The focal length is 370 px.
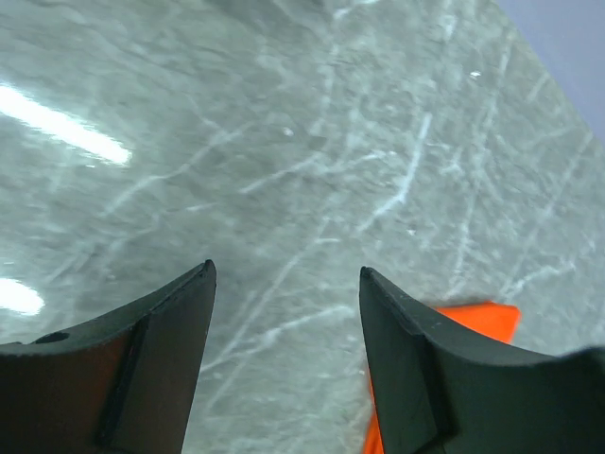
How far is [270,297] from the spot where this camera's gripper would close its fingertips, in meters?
0.18

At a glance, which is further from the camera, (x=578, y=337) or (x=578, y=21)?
(x=578, y=337)

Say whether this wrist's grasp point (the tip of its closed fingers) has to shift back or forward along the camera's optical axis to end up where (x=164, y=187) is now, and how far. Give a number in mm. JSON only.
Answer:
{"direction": "forward", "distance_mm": 124}

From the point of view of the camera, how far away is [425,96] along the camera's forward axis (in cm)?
38.9

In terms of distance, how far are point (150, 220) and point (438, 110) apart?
314 mm

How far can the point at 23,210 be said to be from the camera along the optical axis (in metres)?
0.23

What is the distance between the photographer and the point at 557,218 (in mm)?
544

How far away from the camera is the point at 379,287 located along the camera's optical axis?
0.12 meters

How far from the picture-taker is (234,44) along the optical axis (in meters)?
0.29

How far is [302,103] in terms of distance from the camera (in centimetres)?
32.0

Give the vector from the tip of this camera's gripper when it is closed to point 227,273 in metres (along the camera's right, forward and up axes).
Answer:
(-0.055, 0.155, -0.019)

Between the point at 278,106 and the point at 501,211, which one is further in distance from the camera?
the point at 501,211

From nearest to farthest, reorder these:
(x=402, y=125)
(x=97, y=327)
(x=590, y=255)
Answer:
(x=97, y=327) < (x=402, y=125) < (x=590, y=255)

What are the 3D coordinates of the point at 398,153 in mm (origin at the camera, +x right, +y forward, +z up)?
(100, 379, 78)

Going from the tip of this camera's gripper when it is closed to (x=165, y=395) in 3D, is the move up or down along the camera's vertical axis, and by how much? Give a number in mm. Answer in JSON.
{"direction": "down", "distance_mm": 27}

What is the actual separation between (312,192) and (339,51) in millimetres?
129

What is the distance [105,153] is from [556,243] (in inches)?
23.69

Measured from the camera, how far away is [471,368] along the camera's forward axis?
0.05 meters

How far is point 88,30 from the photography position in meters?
0.24

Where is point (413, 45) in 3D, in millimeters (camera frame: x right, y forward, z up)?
(114, 373, 187)

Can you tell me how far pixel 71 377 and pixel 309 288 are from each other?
0.29 meters

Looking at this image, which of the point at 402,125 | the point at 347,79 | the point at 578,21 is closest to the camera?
the point at 347,79

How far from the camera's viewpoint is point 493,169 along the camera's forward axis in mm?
458

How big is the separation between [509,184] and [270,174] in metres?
0.34

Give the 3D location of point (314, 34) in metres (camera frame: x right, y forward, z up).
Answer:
(0.011, 0.318, 0.169)

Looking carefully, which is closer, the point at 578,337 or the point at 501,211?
the point at 501,211

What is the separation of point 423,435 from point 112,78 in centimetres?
27.3
